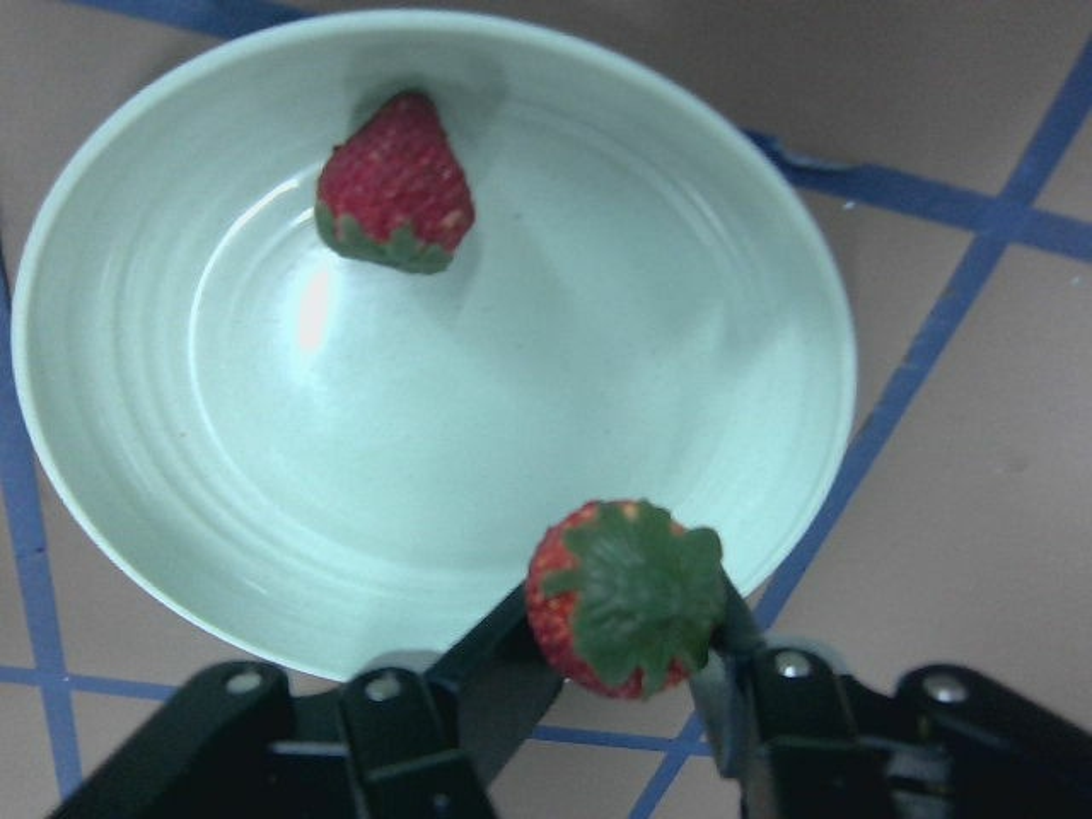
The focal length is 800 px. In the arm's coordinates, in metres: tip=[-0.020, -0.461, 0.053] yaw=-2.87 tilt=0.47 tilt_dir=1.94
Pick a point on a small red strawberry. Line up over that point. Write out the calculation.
Small red strawberry: pixel (393, 200)
Where the gripper would land: (594, 396)
Offset right in the picture ≈ -0.041 m
Offset up in the picture ≈ 0.064 m
Picture right, in the arm's axes = (cos(yaw), sin(yaw)) = (cos(-2.87), sin(-2.87)) = (-0.963, -0.268)
Picture up, in the arm's axes = (-sin(yaw), cos(yaw)) = (0.268, -0.963)
Move = offset right · picture right + offset up · picture up = -0.041 · (-0.963, -0.268) + 0.064 · (0.268, -0.963) = (0.057, -0.051) m
Goal = tip + move = (-0.020, -0.461) + (0.057, -0.051) = (0.037, -0.512) m
Length of the move = √(0.057² + (-0.051)²) = 0.076 m
Already lined up (within 0.02 m)? 0.076 ≥ 0.02, so no
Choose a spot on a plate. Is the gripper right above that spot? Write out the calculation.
Plate: pixel (328, 451)
Where the gripper would land: (594, 396)
Offset right in the picture ≈ -0.073 m
Offset up in the picture ≈ -0.014 m
Picture right, in the arm's axes = (cos(yaw), sin(yaw)) = (cos(-2.87), sin(-2.87)) = (-0.963, -0.268)
Picture up, in the arm's axes = (-sin(yaw), cos(yaw)) = (0.268, -0.963)
Move = offset right · picture right + offset up · picture up = -0.073 · (-0.963, -0.268) + (-0.014) · (0.268, -0.963) = (0.067, 0.033) m
Goal = tip + move = (-0.020, -0.461) + (0.067, 0.033) = (0.047, -0.428) m
Length of the move = √(0.067² + 0.033²) = 0.075 m
Lined up (within 0.02 m)? 0.075 ≥ 0.02, so no
